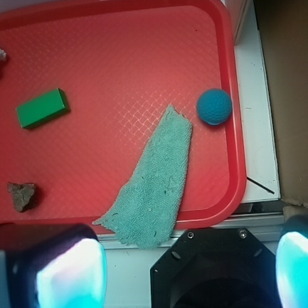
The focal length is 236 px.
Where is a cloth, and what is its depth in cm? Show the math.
Location: (155, 182)
Edges: (123, 243), (191, 135)
Size in pixels = √((191 - 123)² + (243 - 135)²) = 128 px
True size ≈ 15.3 cm
Depth = focal length · true size / size in pixels = 236 · 15.3 / 128 = 28.2 cm
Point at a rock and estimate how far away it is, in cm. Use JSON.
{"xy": [21, 195], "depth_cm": 27.3}
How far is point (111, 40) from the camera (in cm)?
31.2
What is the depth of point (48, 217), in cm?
29.2
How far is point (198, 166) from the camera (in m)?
0.293
